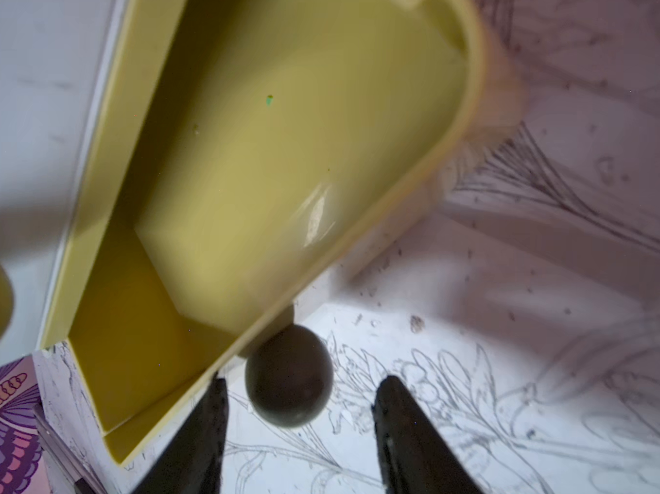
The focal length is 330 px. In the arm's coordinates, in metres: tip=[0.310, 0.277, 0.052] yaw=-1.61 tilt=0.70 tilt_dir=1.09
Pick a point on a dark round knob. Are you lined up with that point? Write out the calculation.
Dark round knob: pixel (289, 381)
Going straight down, the gripper lands at: (324, 381)
Gap right in the picture ≈ -0.008 m
Gap up in the picture ≈ 0.001 m
Picture right, in the arm's axes = (cos(yaw), sin(yaw)) = (cos(-1.61), sin(-1.61)) = (-0.039, -0.999)
Picture up, in the arm's axes = (-sin(yaw), cos(yaw)) = (0.999, -0.039)
Move = gap right × picture right + gap up × picture up = -0.008 × (-0.039, -0.999) + 0.001 × (0.999, -0.039) = (0.001, 0.008) m
Goal = tip + move = (0.310, 0.277) + (0.001, 0.008) = (0.311, 0.285) m
Length of the move = √(0.001² + 0.008²) = 0.008 m
Lined up (within 0.02 m)? 0.008 < 0.02, so yes
